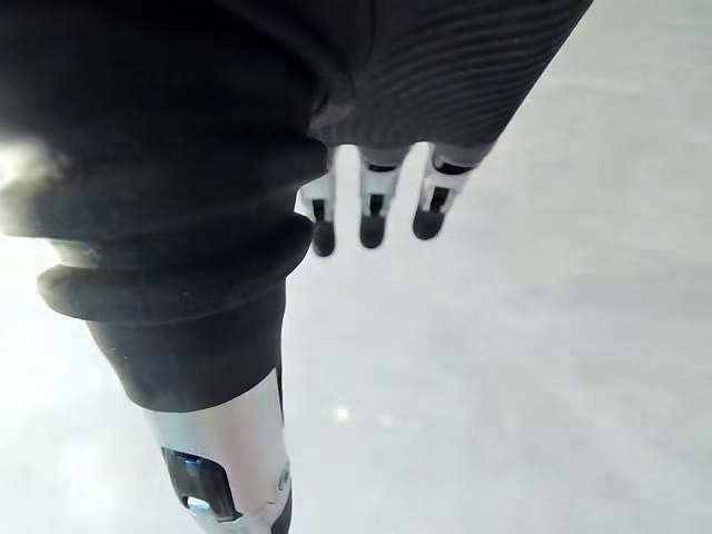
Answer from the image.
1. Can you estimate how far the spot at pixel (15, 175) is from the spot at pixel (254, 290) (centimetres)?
roughly 3.5 centimetres
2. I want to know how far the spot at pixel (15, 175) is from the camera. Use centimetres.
roughly 4.1 centimetres
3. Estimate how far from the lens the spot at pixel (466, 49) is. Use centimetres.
roughly 6.6 centimetres
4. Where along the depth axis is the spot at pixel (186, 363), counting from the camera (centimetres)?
roughly 6.5 centimetres
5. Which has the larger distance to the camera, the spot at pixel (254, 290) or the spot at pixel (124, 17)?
the spot at pixel (254, 290)
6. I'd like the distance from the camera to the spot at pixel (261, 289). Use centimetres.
roughly 6.2 centimetres
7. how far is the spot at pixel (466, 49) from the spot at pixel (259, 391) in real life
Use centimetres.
roughly 8.4 centimetres
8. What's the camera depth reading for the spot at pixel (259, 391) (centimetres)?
roughly 7.7 centimetres
